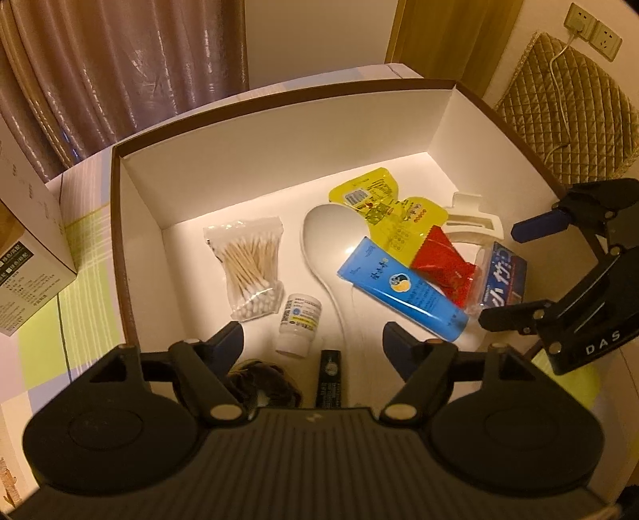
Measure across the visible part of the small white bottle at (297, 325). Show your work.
True size ≈ 2.9 cm
Edges: (280, 321), (316, 331)
Apparent size = √((316 - 280)² + (331 - 321)²) = 37 px
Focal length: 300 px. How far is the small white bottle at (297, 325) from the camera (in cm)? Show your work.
Depth = focal length × true size / apparent size = 300 × 2.9 / 37 = 23.5 cm
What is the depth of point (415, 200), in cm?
29.2
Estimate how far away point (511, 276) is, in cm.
24.6
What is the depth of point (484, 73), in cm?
67.4
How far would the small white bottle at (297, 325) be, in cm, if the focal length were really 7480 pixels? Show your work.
Depth = focal length × true size / apparent size = 7480 × 2.9 / 37 = 586.3 cm
